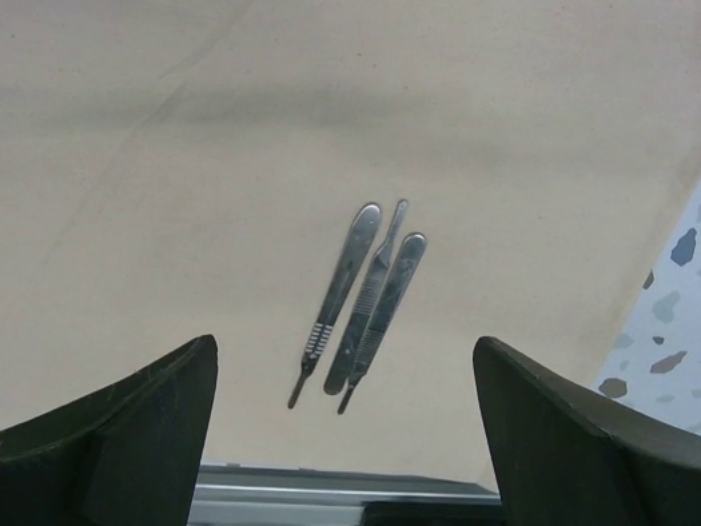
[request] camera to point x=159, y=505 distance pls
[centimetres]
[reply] 10.2 cm
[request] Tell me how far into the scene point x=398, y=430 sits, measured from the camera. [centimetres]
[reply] 32.4 cm
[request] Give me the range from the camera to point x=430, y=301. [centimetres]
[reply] 27.4 cm
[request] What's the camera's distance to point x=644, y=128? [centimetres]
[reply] 23.1 cm
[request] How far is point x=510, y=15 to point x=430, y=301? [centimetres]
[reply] 13.6 cm
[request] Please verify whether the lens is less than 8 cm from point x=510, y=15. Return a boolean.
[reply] false
